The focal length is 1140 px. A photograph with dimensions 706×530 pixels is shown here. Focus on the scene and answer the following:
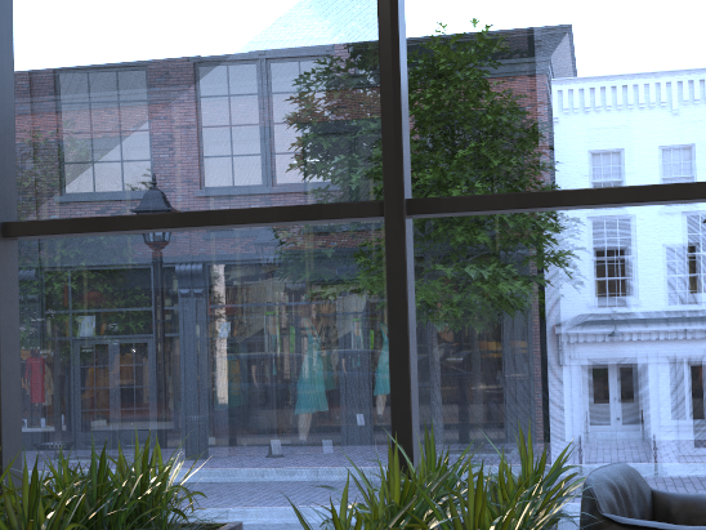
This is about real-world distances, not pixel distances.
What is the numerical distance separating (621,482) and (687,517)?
0.41 meters

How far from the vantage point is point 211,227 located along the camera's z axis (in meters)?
5.64

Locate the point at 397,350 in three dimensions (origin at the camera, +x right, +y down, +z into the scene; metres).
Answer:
(0.21, 0.39, 5.28)

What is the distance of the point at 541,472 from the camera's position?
4.94m

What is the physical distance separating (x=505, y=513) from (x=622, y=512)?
122 cm

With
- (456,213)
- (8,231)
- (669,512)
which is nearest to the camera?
(669,512)

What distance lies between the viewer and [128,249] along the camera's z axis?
872 inches

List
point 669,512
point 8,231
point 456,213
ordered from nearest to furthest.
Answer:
1. point 669,512
2. point 456,213
3. point 8,231

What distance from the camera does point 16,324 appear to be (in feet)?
19.3

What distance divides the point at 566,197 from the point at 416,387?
1.13 m

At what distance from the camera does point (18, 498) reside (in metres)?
4.27

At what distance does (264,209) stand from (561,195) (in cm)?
141

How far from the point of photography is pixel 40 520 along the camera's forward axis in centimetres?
403

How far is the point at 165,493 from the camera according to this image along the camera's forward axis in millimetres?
4882

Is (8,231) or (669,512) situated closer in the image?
(669,512)

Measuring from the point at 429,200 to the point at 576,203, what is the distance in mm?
677

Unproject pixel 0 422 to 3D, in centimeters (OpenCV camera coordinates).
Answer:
(-175, 78, 569)

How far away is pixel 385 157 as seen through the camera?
5354 millimetres

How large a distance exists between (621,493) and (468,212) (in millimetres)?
1476

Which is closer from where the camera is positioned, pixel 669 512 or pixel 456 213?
pixel 669 512

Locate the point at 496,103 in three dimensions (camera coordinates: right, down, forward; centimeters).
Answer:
(256, -286, 2038)

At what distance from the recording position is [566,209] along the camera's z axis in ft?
17.5
